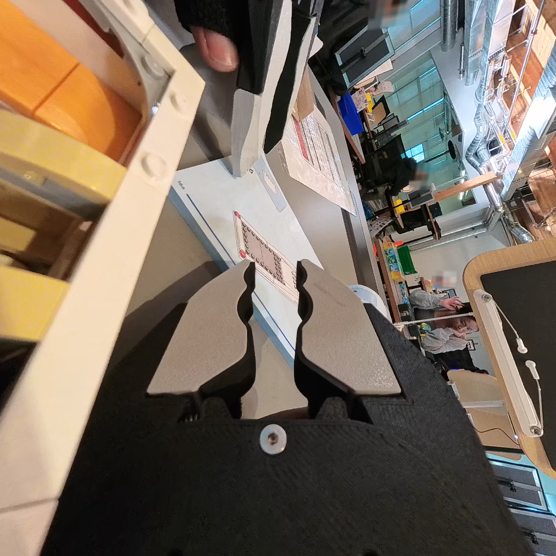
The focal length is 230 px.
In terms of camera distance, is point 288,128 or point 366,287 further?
point 288,128

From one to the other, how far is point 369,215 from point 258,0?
4173 millimetres

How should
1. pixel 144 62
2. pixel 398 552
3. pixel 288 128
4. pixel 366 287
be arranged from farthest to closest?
1. pixel 288 128
2. pixel 366 287
3. pixel 144 62
4. pixel 398 552

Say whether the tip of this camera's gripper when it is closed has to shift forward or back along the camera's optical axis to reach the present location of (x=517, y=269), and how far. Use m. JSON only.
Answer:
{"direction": "forward", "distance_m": 0.235}

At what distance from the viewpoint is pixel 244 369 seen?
7.1 centimetres

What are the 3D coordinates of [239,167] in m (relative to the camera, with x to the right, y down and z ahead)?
(-0.027, -0.078, 0.164)

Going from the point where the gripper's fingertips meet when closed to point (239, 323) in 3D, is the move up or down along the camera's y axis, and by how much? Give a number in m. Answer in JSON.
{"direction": "down", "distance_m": 0.025}

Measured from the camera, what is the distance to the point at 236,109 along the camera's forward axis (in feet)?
0.44

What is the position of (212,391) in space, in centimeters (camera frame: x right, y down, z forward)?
(-1.8, 3.2, 6.5)

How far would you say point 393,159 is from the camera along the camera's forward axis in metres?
3.43

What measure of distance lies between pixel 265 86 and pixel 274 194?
10.0cm

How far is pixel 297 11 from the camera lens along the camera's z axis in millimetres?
147

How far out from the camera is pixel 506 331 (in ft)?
1.21

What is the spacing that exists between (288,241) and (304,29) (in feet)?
0.48

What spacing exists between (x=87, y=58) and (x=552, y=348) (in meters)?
0.56

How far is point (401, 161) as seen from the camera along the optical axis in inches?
129.87

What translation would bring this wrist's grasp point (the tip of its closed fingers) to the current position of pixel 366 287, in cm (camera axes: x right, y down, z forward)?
(9.8, 1.9, 11.3)

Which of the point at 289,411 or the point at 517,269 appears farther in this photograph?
the point at 517,269

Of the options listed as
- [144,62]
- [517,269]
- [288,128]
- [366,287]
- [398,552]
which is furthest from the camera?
[517,269]

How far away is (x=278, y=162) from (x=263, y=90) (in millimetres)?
137

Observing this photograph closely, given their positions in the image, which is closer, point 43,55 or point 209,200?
point 43,55

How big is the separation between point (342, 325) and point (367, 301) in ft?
0.58

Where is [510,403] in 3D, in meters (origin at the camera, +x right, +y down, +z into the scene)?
(0.349, 0.188, 0.350)

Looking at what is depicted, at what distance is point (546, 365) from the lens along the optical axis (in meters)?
0.34

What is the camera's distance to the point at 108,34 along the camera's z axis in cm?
6.0

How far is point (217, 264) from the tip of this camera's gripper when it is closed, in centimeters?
3.7

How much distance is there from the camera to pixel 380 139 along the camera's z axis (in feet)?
13.55
